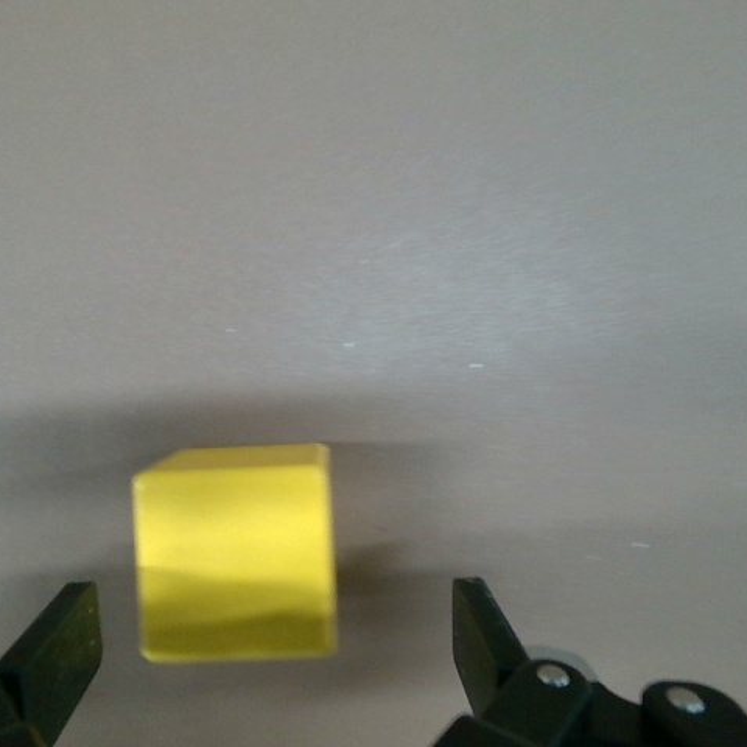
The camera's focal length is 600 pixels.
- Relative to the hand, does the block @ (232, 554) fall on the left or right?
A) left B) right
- A) left
